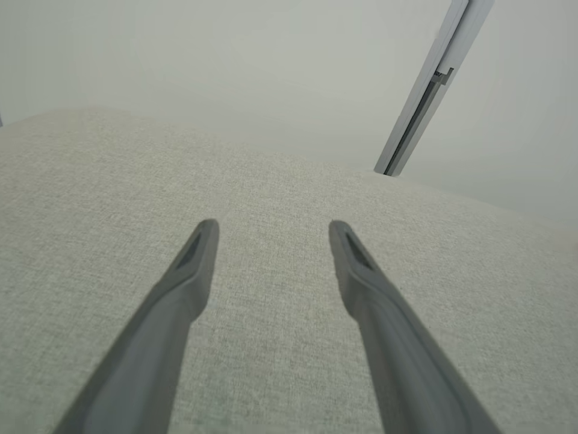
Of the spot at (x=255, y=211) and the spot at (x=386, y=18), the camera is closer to the spot at (x=255, y=211).
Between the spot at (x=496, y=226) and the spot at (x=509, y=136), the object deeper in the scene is the spot at (x=509, y=136).
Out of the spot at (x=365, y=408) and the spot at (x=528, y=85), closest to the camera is the spot at (x=365, y=408).
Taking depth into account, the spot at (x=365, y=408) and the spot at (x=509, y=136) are 29.8 inches apart.
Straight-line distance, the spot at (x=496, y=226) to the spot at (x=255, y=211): 11.7 inches.
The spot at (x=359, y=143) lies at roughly 27.9 inches from the camera.
